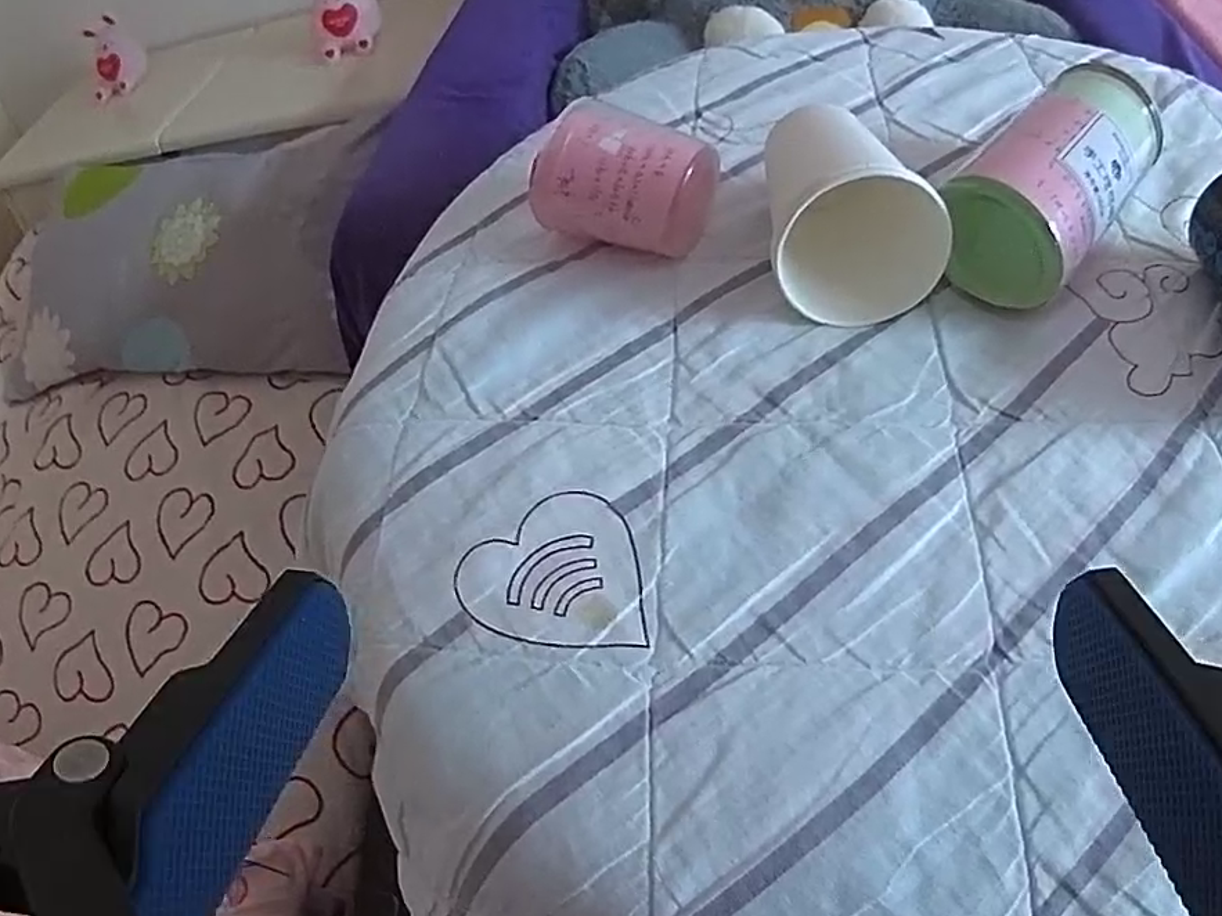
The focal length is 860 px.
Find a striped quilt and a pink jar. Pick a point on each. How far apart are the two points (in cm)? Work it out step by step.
Striped quilt: at (741, 774), depth ≈ 22.5 cm
Pink jar: at (626, 180), depth ≈ 36.4 cm
Offset across the image ≈ 19.9 cm
Depth offset = 36.4 - 22.5 = 13.9 cm
Total distance = sqrt(offset across the image^2 + depth offset^2) = sqrt(19.9^2 + 13.9^2) = 24.3 cm
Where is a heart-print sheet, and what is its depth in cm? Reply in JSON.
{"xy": [72, 548], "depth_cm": 79.5}
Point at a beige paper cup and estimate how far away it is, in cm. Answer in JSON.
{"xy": [864, 230], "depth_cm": 33.7}
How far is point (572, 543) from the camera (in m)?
0.29
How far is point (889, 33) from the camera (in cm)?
54.7
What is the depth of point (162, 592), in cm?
75.3
